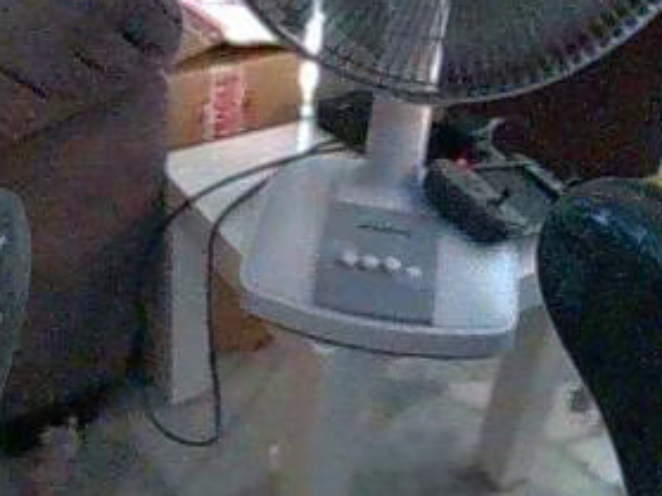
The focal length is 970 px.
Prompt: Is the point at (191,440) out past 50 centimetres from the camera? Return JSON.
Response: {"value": true}

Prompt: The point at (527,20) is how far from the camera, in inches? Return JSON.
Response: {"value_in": 26.6}

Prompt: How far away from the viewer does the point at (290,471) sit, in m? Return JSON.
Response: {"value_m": 0.934}

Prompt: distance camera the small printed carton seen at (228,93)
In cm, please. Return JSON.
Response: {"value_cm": 105.4}

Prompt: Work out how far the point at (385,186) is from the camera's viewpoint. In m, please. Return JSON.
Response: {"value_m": 0.883}

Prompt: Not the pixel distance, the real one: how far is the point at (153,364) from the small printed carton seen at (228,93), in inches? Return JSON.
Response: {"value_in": 13.2}

